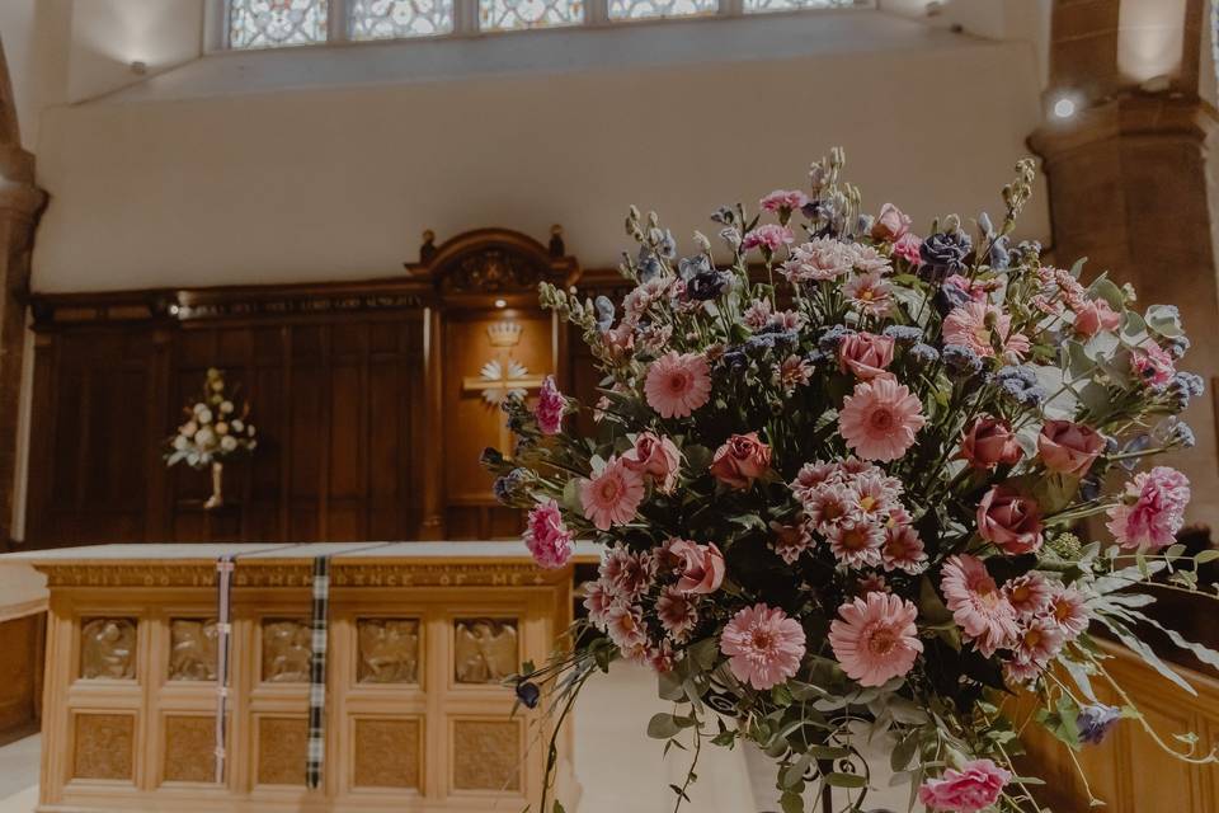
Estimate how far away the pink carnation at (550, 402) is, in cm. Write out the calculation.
Edges: (554, 379), (541, 431)
Physical size ~ 7.0 cm
Apparent size = sqrt((554 - 541)**2 + (431 - 379)**2) = 54 px
Focal length ~ 870 px
Depth = focal length * physical size / apparent size = 870 * 7.0 / 54 = 112.8 cm
